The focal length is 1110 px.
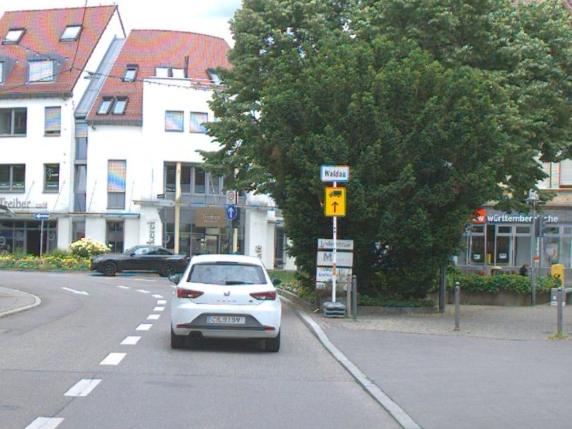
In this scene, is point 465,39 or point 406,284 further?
point 465,39

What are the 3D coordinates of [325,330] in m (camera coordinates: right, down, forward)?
(0.73, 2.05, 20.66)

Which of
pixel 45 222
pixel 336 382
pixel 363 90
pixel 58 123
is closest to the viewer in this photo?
pixel 336 382

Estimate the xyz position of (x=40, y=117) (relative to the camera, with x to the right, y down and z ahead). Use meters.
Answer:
(-14.64, -5.53, 65.43)

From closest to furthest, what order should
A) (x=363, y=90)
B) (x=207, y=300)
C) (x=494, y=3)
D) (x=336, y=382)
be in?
(x=336, y=382), (x=207, y=300), (x=363, y=90), (x=494, y=3)

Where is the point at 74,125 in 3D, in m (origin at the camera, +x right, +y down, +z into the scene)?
(-12.53, -5.06, 65.17)

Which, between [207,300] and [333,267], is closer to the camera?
[207,300]

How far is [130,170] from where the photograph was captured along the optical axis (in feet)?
211

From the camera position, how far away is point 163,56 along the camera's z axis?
6889cm

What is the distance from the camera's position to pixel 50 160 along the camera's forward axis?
6514 cm

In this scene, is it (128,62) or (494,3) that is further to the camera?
(128,62)

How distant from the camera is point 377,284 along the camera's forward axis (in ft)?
94.8

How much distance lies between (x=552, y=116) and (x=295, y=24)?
10.3 metres

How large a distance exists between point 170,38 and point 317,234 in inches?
1817

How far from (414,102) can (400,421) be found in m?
17.9

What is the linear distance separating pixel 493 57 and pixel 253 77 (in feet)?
29.0

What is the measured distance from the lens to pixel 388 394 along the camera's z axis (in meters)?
12.6

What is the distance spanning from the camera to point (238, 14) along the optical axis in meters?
43.9

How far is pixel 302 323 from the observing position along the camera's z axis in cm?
2347

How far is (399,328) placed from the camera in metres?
21.8

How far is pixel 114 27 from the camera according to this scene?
70.6 m

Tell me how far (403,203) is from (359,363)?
10.7 m

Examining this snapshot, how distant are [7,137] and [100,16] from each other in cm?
1015
